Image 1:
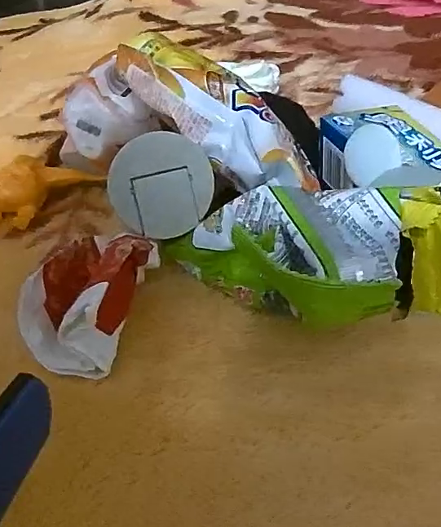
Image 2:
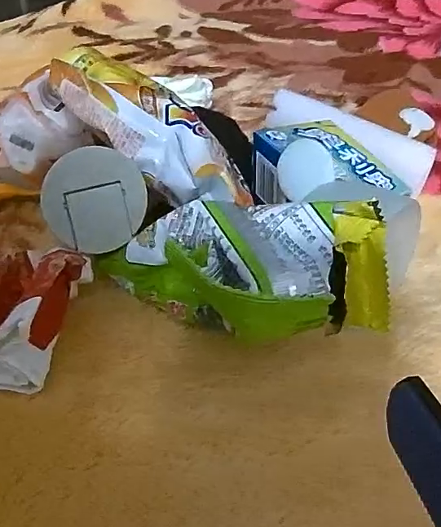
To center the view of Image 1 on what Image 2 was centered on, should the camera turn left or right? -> right
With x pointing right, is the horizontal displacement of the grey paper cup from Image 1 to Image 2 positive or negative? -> negative
